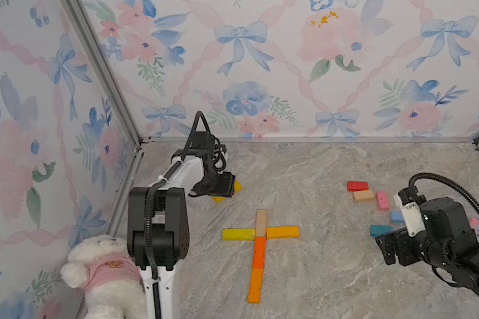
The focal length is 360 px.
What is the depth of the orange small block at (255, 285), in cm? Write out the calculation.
Edge pixels: (255, 267), (255, 303)
Real span ≈ 8.9 cm
Span in the image = 303 − 267 = 36 px
Depth = focal length × real span / span in the image = 360 × 8.9 / 36 = 89.0 cm
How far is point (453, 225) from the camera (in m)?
0.57
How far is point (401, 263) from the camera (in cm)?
69.9
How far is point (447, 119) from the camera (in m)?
1.20
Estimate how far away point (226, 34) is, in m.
0.97
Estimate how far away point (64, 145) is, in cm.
86.9
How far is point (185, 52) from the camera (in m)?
1.02
